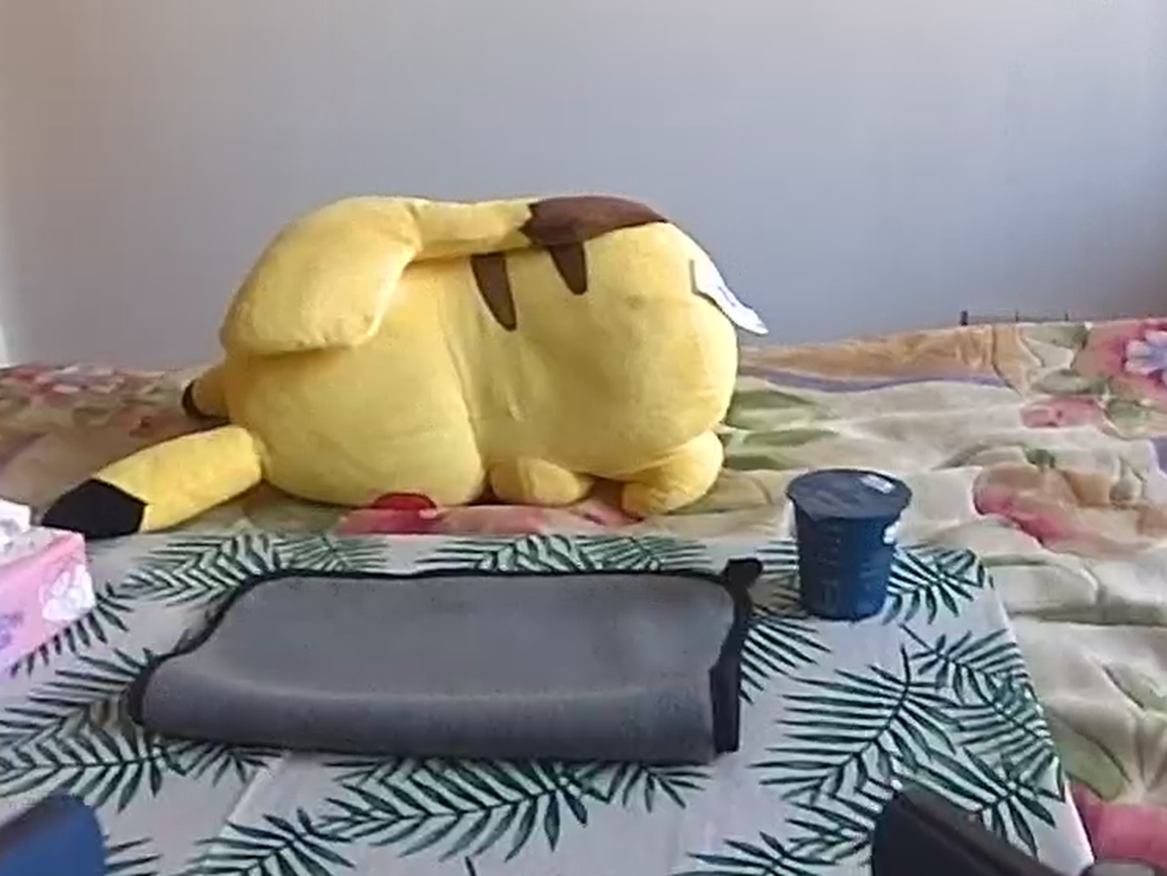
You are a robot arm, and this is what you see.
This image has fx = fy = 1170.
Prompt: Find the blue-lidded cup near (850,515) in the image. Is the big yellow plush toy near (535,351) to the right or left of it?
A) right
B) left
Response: B

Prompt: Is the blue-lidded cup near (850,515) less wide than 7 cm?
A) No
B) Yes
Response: B

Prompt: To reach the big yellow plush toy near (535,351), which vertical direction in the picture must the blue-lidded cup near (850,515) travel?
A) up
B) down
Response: A

